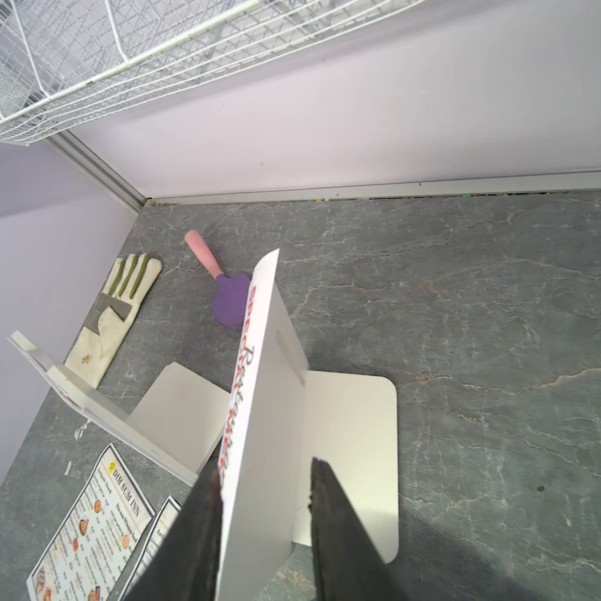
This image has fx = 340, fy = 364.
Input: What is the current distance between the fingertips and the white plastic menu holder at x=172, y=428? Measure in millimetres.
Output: 387 millimetres
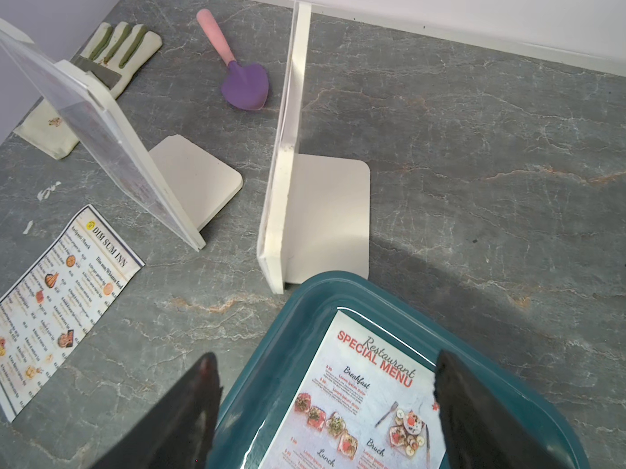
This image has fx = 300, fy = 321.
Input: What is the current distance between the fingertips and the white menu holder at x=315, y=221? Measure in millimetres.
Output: 273 millimetres
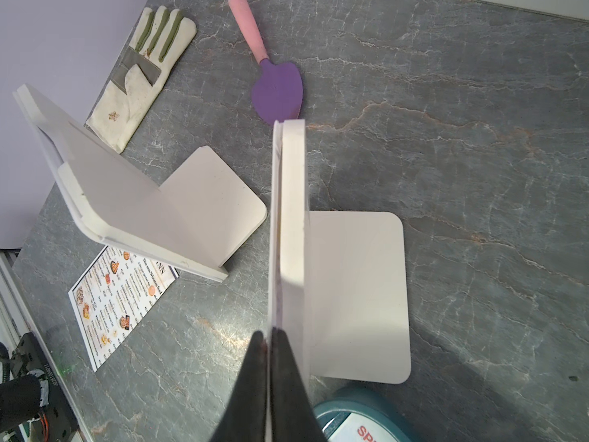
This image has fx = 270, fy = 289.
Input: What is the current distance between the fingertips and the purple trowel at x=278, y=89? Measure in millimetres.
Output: 319 millimetres
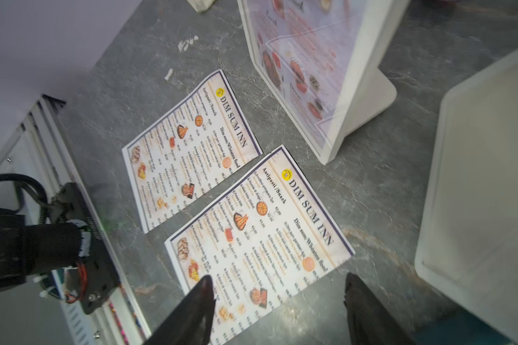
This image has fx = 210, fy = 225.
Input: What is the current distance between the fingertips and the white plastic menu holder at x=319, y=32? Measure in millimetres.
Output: 132 millimetres
